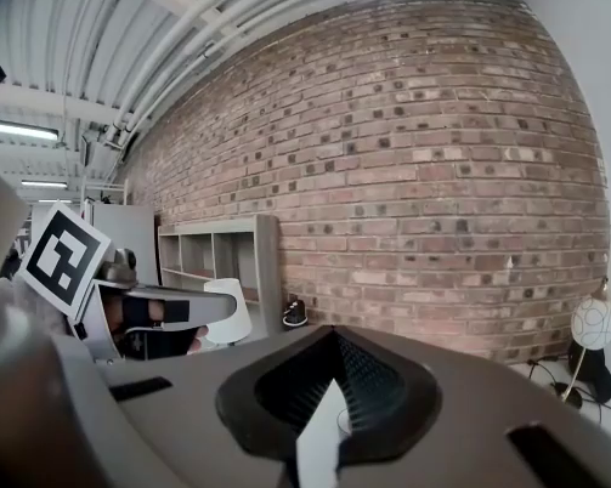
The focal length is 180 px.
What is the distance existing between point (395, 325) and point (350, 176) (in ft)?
1.82

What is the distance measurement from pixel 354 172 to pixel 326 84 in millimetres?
436

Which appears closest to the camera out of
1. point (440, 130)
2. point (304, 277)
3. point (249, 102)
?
point (440, 130)

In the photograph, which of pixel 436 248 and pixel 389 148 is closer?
pixel 436 248

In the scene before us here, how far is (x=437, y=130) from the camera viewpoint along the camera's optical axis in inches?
17.71

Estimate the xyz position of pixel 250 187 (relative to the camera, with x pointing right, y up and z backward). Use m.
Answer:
(-0.261, 0.263, -0.843)

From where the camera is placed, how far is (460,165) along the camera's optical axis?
0.43 metres

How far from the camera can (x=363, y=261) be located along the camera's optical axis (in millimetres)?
610

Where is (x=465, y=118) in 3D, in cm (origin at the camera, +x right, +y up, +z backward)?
(51.6, 42.1, -39.6)

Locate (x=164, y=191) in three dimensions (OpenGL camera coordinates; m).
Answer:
(-1.200, 0.431, -1.362)

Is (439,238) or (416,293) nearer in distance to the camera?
(439,238)

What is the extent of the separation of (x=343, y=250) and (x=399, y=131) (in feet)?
1.52

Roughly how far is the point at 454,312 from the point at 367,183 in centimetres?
53.0

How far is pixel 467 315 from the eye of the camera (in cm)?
44.8

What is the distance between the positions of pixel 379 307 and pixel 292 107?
0.90 meters

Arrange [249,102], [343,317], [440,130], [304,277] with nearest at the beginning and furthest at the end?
1. [440,130]
2. [343,317]
3. [304,277]
4. [249,102]

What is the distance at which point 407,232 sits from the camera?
0.53 metres

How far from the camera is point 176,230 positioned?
101.6 centimetres

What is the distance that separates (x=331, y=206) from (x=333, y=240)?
0.409ft

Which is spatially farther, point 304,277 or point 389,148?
point 304,277

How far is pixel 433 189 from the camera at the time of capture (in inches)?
18.94

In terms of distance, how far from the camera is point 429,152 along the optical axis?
0.47m

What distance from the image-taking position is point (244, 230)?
67.6 centimetres
